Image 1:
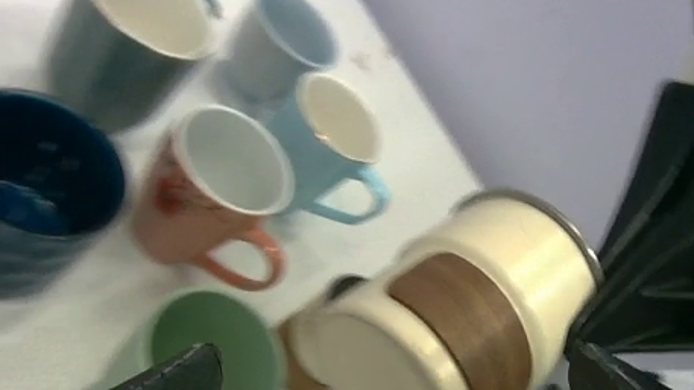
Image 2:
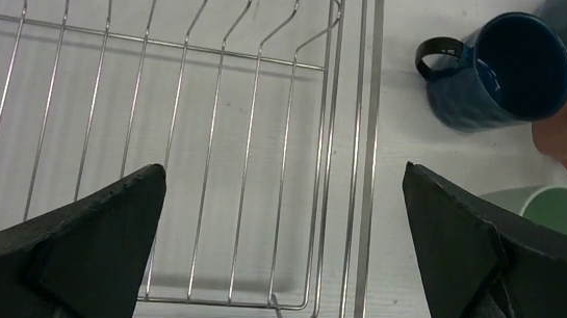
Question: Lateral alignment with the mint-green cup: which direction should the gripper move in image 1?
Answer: left

